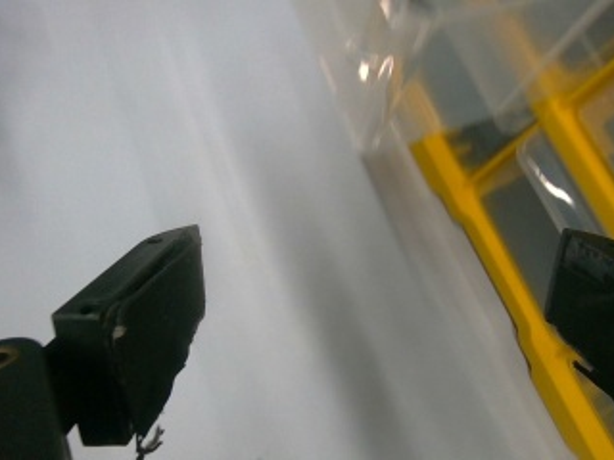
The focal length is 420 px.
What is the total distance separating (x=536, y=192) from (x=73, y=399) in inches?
9.14

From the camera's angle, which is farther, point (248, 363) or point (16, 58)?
point (16, 58)

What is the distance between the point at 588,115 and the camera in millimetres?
183

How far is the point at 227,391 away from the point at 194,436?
0.094 ft

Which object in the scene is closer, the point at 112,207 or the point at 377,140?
the point at 112,207

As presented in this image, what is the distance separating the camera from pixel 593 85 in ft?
0.567

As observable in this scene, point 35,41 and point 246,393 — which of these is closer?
point 246,393

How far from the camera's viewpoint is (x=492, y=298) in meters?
0.286

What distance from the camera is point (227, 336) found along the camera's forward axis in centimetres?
26.0

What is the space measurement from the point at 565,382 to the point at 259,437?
0.188m

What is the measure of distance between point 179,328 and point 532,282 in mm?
242

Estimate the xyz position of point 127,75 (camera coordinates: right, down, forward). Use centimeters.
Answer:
(-12.8, -11.1, 30.6)

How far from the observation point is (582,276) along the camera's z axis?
0.259 feet

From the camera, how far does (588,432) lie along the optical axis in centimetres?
23.8

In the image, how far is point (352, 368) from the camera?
26.2 cm

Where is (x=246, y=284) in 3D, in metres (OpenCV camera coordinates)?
(-0.038, 0.035, 0.271)

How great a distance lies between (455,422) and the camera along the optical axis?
25.8cm
